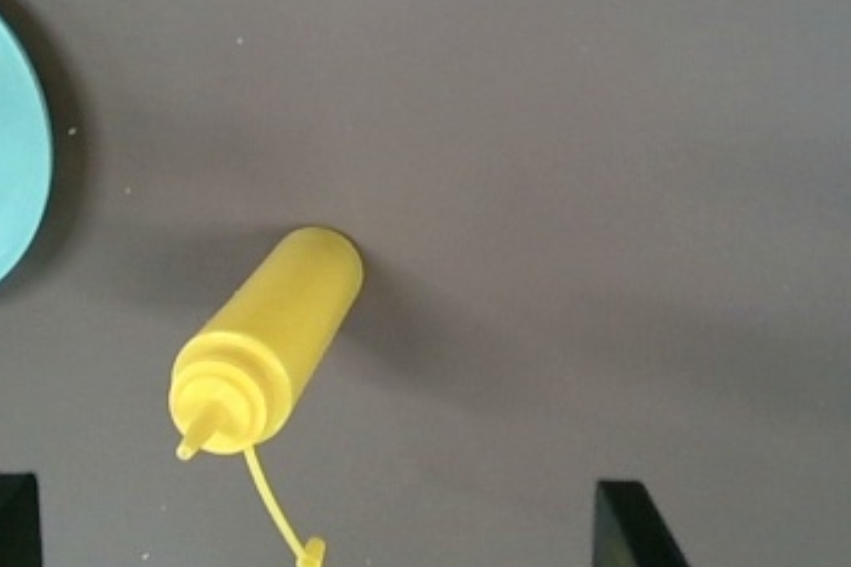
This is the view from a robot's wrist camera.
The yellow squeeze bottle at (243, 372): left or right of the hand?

Left.

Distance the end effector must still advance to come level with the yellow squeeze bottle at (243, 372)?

17.6 centimetres.

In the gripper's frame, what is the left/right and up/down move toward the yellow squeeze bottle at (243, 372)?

Left by 4.0 centimetres / down by 3.9 centimetres.

